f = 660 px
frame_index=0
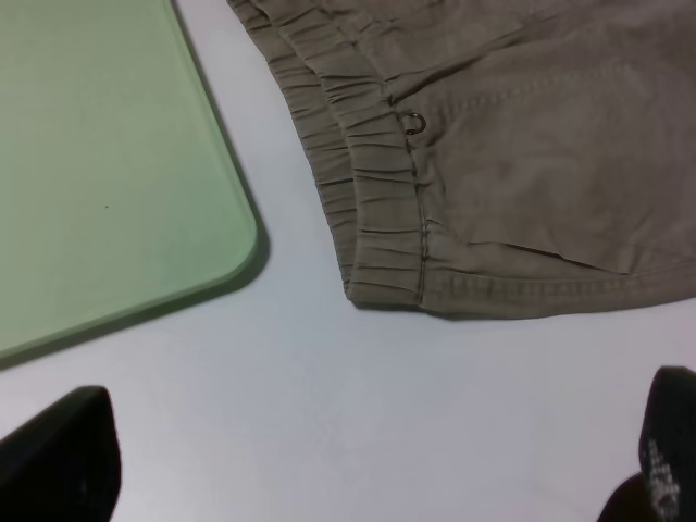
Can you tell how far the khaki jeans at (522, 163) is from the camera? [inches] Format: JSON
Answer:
{"estimate_in": 17.3}
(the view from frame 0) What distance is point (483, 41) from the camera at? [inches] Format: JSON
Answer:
{"estimate_in": 19.0}
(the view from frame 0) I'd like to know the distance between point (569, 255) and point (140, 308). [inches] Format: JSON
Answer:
{"estimate_in": 10.0}
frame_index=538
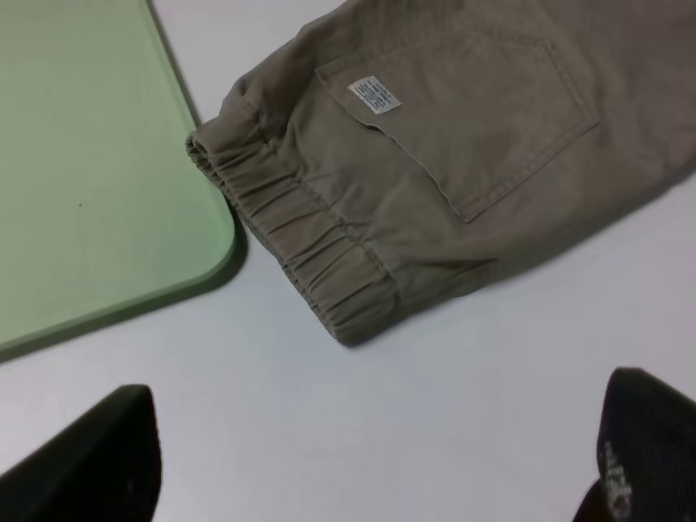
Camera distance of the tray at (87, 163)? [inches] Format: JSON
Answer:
{"estimate_in": 17.3}
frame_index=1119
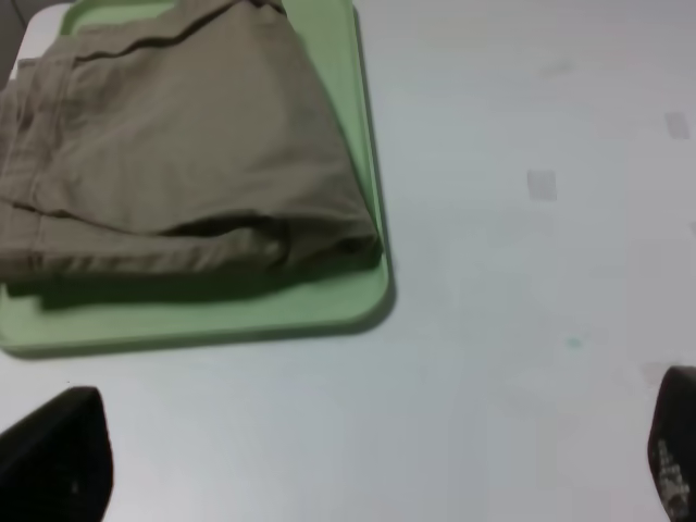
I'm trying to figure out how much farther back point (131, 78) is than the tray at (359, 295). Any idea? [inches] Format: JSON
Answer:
{"estimate_in": 3.0}
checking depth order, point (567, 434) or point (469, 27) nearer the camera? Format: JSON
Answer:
{"estimate": "point (567, 434)"}
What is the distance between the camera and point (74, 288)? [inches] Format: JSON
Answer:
{"estimate_in": 17.2}
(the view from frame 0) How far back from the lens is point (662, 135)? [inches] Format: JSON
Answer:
{"estimate_in": 16.6}
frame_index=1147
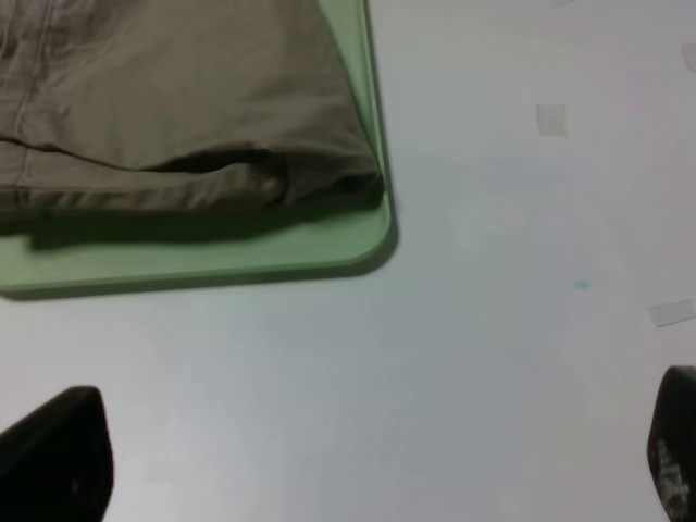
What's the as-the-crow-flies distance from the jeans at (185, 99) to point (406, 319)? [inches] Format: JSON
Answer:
{"estimate_in": 7.6}
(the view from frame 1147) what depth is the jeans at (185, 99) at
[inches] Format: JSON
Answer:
{"estimate_in": 16.4}
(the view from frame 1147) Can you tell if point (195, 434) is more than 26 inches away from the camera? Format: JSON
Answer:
{"estimate": false}
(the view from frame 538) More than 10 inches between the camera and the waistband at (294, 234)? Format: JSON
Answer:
{"estimate": true}
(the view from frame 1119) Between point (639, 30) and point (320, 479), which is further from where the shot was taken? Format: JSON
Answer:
{"estimate": "point (639, 30)"}
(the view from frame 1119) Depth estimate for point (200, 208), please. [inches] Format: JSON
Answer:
{"estimate_in": 16.2}
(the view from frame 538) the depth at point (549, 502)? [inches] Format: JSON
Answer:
{"estimate_in": 13.1}
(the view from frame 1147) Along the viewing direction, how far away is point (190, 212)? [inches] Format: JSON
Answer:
{"estimate_in": 16.8}
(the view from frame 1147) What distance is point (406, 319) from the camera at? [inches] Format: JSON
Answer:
{"estimate_in": 15.2}
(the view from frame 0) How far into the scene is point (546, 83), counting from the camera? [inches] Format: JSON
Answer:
{"estimate_in": 17.8}
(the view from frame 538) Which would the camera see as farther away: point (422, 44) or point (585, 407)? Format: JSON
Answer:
{"estimate": "point (422, 44)"}
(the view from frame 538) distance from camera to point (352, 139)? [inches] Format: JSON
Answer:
{"estimate_in": 17.1}
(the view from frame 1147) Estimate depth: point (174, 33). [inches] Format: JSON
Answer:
{"estimate_in": 17.8}
